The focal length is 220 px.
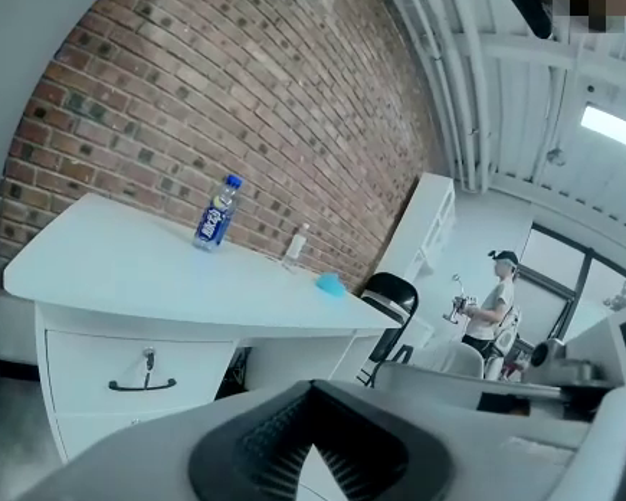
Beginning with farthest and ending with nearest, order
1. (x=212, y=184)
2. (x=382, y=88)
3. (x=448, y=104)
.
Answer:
(x=448, y=104)
(x=382, y=88)
(x=212, y=184)

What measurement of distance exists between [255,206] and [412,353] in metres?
1.178

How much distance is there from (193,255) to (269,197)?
1.739 ft

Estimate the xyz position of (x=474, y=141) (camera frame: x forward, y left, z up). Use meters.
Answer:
(1.897, -1.706, 1.202)

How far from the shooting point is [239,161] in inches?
30.38

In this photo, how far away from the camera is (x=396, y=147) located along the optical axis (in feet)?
4.763

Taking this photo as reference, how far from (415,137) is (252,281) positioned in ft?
5.820

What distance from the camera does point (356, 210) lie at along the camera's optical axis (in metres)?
1.382

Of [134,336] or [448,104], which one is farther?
[448,104]

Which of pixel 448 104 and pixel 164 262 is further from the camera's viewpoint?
pixel 448 104

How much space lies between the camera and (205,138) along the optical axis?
0.656 meters

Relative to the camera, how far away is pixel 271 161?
863 millimetres

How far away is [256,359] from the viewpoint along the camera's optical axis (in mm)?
972

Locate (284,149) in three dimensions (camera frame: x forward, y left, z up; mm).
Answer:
(882, 120, 435)

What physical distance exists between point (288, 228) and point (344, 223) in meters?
0.437

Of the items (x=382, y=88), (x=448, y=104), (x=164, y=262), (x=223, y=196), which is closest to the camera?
(x=164, y=262)

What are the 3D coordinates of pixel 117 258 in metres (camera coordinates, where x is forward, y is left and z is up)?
(0.259, 0.296, -0.004)

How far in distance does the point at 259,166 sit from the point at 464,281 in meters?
2.650

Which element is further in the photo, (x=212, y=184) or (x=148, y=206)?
(x=212, y=184)

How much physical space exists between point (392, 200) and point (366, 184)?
1.386 ft

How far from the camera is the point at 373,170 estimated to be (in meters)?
1.361

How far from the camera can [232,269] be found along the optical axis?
0.511 meters

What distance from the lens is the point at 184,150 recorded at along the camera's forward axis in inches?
24.61
